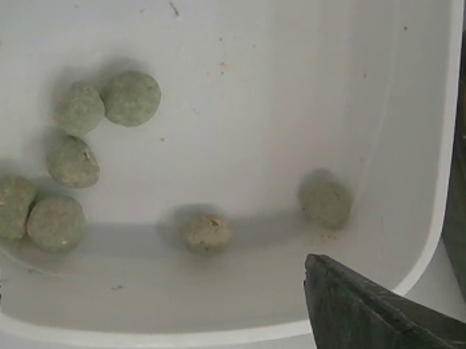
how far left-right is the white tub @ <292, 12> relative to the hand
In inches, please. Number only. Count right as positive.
3.6
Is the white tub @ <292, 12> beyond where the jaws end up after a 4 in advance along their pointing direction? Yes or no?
Yes
